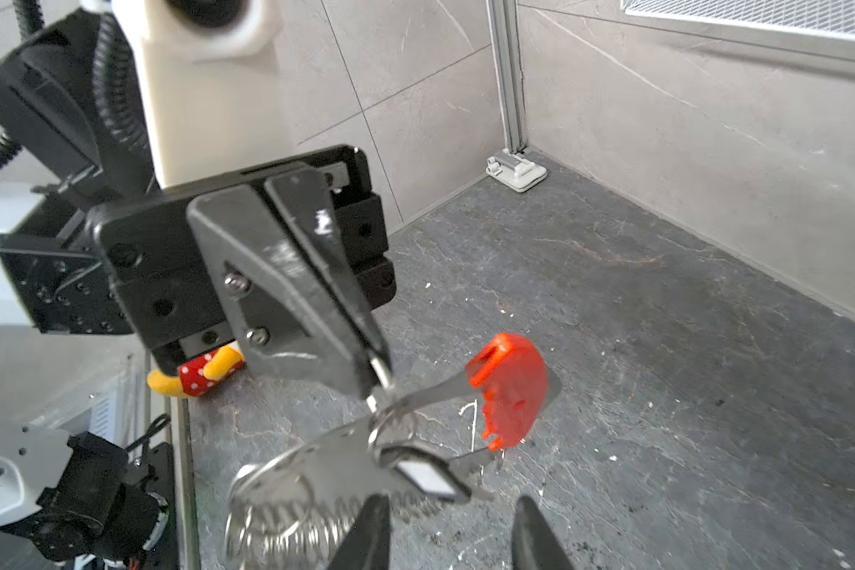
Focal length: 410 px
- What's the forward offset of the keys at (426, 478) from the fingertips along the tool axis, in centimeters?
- Approx. 1.4 cm.
